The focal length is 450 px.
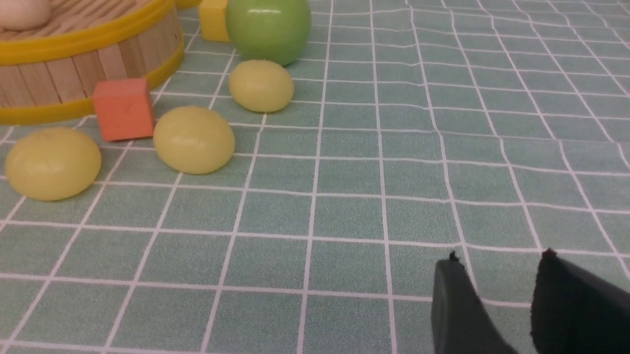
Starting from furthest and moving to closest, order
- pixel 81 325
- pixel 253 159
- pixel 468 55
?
pixel 468 55 → pixel 253 159 → pixel 81 325

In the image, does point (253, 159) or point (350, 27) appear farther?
point (350, 27)

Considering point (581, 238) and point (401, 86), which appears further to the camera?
point (401, 86)

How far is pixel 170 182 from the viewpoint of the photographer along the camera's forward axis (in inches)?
12.92

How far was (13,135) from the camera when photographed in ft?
1.211

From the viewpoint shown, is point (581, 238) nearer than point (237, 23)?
Yes

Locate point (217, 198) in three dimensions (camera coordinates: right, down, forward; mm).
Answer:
(-75, 10, 312)

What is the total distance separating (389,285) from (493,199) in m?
0.106

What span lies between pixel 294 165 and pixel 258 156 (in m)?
0.033

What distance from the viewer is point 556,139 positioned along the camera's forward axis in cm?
36.3

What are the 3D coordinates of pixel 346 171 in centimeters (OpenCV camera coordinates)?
(1.6, -1.0, 32.0)

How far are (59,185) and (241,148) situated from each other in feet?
0.416

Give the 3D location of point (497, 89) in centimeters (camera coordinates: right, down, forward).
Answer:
(16.4, -9.0, 42.4)

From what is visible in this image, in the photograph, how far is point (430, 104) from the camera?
0.398 metres

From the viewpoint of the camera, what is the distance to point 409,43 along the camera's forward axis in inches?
19.55

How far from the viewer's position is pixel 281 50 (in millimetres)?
434

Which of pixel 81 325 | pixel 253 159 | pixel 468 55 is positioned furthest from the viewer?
pixel 468 55

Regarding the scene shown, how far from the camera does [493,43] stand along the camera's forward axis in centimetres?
50.3

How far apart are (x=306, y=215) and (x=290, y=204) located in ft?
0.051

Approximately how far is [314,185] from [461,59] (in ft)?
0.838

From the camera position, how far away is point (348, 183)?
31.0 centimetres

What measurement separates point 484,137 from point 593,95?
0.142m

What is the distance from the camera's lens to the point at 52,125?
383 mm
